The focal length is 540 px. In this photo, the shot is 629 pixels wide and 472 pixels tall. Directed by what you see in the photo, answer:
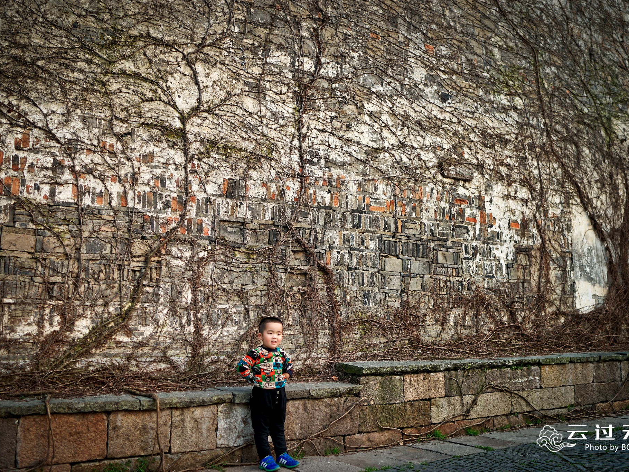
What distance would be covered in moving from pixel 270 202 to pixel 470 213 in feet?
7.82

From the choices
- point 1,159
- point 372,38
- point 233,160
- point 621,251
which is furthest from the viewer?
point 621,251

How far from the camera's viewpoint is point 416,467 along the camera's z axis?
3.56 meters

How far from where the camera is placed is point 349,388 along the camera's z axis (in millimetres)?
4021

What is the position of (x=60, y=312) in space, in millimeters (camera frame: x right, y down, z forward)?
(-1820, 549, 3852)

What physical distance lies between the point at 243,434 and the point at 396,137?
10.8ft

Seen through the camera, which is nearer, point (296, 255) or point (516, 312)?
point (296, 255)

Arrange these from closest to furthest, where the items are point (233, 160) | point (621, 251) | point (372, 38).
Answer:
point (233, 160)
point (372, 38)
point (621, 251)

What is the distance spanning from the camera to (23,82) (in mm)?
4028

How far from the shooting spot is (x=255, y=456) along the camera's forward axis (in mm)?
3607

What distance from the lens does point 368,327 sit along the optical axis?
5.09 metres

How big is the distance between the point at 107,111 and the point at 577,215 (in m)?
5.57

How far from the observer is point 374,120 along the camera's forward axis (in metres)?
5.43

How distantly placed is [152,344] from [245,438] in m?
1.06

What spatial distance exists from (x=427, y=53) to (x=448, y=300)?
2670 mm

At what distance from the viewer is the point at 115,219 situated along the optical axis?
4.15m

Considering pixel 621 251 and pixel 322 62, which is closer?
pixel 322 62

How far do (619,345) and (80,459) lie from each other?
19.8 ft

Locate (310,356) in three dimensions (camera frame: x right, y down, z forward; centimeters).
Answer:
(-4, 104, 468)

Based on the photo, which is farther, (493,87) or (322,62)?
(493,87)

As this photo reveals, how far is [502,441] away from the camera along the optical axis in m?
4.35

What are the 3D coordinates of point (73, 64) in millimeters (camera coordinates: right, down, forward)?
(-1881, -1340, 4206)

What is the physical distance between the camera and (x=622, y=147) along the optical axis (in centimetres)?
737
